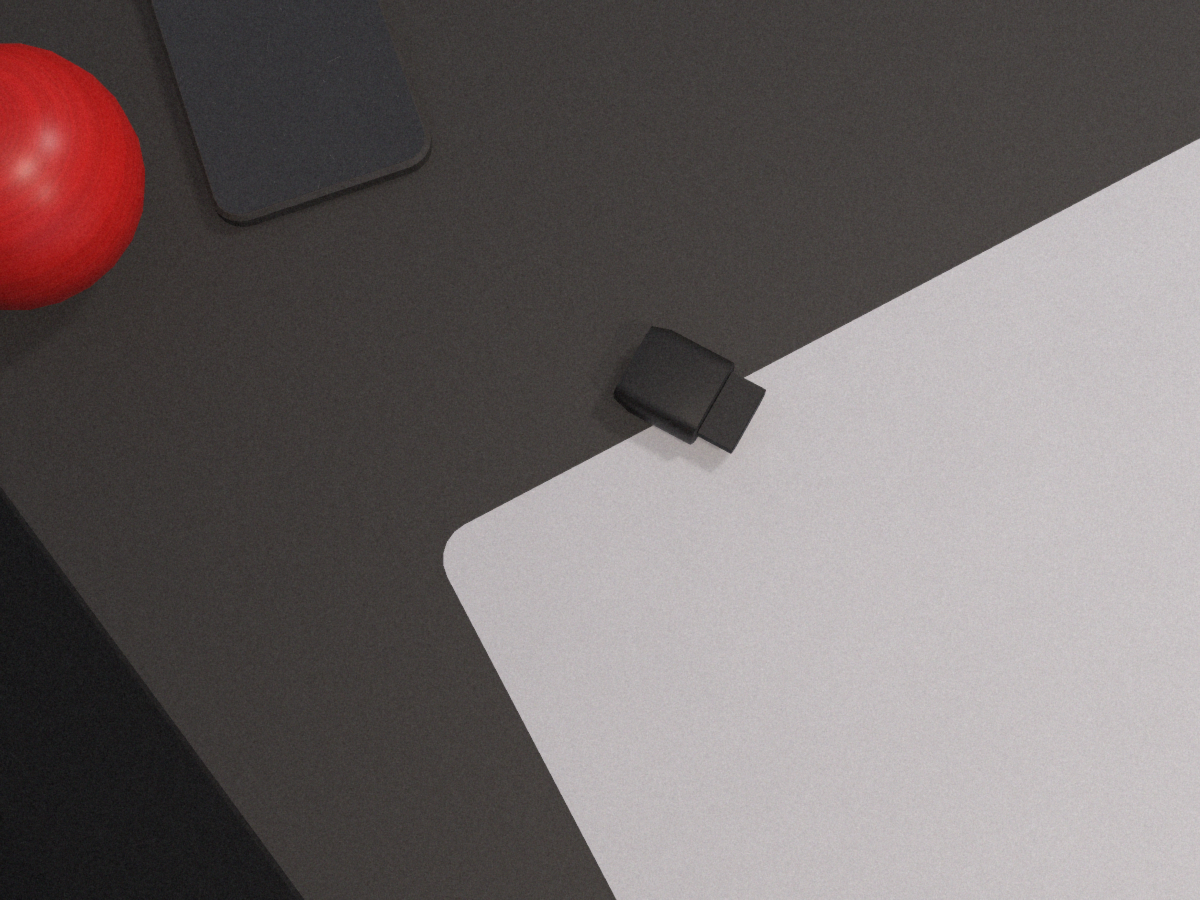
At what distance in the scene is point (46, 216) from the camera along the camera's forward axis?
20.53 inches

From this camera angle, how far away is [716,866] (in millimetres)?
532

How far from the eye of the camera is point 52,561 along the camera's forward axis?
1.841 ft

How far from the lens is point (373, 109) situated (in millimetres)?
590

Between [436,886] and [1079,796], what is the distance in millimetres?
200

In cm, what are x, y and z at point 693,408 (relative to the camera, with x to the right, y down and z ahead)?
(3.0, -1.3, 55.5)

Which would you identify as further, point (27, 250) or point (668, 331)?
point (668, 331)

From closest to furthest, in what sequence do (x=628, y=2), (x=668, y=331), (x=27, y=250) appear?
(x=27, y=250), (x=668, y=331), (x=628, y=2)

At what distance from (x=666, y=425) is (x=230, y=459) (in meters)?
0.143

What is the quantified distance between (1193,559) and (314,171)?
0.314 metres

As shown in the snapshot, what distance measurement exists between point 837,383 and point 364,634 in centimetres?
17.4

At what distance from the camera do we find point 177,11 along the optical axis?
0.600 meters

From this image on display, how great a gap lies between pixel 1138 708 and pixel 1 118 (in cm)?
39.0

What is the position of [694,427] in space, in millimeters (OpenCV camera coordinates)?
(30, -7, 554)

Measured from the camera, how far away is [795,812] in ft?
1.759

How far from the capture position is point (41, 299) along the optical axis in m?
0.546

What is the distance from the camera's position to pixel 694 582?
55.5cm

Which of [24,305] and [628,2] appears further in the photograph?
[628,2]

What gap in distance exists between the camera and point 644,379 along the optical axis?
558mm

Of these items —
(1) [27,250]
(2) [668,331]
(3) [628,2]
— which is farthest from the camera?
(3) [628,2]

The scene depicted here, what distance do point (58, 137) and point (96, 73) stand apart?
0.300ft

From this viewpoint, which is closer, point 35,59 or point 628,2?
point 35,59

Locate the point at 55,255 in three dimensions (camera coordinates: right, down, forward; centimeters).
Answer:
(-16.6, -5.9, 52.9)
